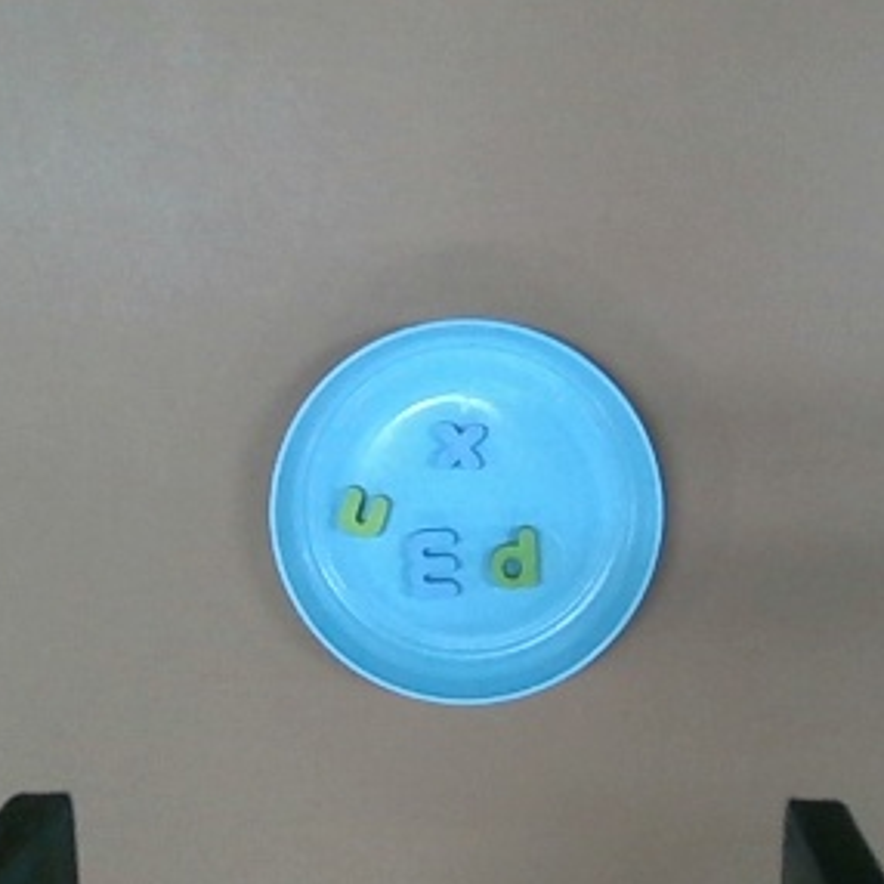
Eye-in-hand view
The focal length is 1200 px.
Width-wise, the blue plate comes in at 19.9 cm.
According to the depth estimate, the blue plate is 63.0 cm from the camera.
